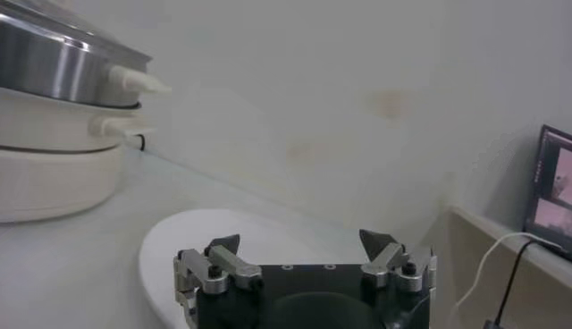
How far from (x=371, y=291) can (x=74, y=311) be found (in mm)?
262

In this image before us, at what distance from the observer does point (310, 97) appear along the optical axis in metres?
0.678

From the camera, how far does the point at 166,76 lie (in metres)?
0.684

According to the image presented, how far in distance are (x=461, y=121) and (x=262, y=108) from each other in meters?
0.468

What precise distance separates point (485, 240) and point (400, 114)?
0.317 metres

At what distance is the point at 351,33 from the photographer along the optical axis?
25.53 inches

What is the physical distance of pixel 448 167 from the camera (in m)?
0.708

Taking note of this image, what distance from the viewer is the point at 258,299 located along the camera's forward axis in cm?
13.7

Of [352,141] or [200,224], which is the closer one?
[200,224]

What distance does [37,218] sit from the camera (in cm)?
33.6

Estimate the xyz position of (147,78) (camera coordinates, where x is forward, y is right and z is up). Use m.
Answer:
(0.357, -0.171, 0.112)

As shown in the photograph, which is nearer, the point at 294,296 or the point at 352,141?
the point at 294,296

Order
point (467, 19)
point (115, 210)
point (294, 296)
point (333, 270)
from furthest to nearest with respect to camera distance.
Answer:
point (467, 19), point (115, 210), point (333, 270), point (294, 296)

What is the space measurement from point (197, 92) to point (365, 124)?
0.399 metres

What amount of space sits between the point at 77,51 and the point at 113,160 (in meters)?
0.155

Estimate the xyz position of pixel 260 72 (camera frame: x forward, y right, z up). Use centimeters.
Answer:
(67.1, -6.3, 22.1)

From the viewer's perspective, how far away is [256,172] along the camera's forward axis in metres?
0.716

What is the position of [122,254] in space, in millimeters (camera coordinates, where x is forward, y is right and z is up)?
(348, -197, -100)

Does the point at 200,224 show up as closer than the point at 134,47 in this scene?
Yes

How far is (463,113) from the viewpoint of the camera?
2.235 feet

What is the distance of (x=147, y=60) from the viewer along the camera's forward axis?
397mm

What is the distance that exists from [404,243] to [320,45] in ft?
1.732

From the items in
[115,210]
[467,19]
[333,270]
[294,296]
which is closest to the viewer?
[294,296]
